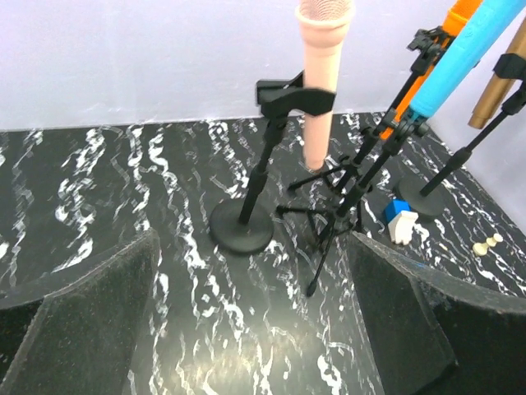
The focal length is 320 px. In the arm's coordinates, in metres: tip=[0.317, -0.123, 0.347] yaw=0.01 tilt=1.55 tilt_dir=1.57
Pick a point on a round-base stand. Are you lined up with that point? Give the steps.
Round-base stand: at (240, 239)
Where the gripper would land if lowered vertically: (193, 376)
Error right in the picture ≈ 0.051 m
Error up in the picture ≈ 0.200 m
Picture right, in the arm's axes = (cos(yaw), sin(yaw)) = (cos(0.01), sin(0.01)) = (1.000, 0.010)
Picture up, in the arm's axes = (-sin(yaw), cos(yaw)) = (-0.010, 1.000)
Move = error right × picture right + error up × picture up = 0.051 × (1.000, 0.010) + 0.200 × (-0.010, 1.000) = (0.049, 0.201) m
Goal = tip + move = (0.317, -0.123) + (0.049, 0.201) = (0.366, 0.078) m
Length of the move = √(0.049² + 0.201²) = 0.207 m
Lined up (within 0.02 m)? 0.207 ≥ 0.02, so no
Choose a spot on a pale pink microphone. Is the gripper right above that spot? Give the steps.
Pale pink microphone: at (324, 20)
Where the gripper would land if lowered vertically: (193, 376)
Error right in the picture ≈ 0.056 m
Error up in the picture ≈ 0.213 m
Picture right, in the arm's axes = (cos(yaw), sin(yaw)) = (cos(0.01), sin(0.01)) = (1.000, 0.010)
Picture up, in the arm's axes = (-sin(yaw), cos(yaw)) = (-0.010, 1.000)
Move = error right × picture right + error up × picture up = 0.056 × (1.000, 0.010) + 0.213 × (-0.010, 1.000) = (0.054, 0.214) m
Goal = tip + move = (0.317, -0.123) + (0.054, 0.214) = (0.371, 0.091) m
Length of the move = √(0.054² + 0.214²) = 0.221 m
Lined up (within 0.02 m)? 0.221 ≥ 0.02, so no
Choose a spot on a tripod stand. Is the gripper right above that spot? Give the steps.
Tripod stand: at (240, 222)
Where the gripper would land if lowered vertically: (193, 376)
Error right in the picture ≈ 0.048 m
Error up in the picture ≈ 0.225 m
Picture right, in the arm's axes = (cos(yaw), sin(yaw)) = (cos(0.01), sin(0.01)) = (1.000, 0.010)
Picture up, in the arm's axes = (-sin(yaw), cos(yaw)) = (-0.010, 1.000)
Move = error right × picture right + error up × picture up = 0.048 × (1.000, 0.010) + 0.225 × (-0.010, 1.000) = (0.046, 0.225) m
Goal = tip + move = (0.317, -0.123) + (0.046, 0.225) = (0.363, 0.102) m
Length of the move = √(0.046² + 0.225²) = 0.230 m
Lined up (within 0.02 m)? 0.230 ≥ 0.02, so no
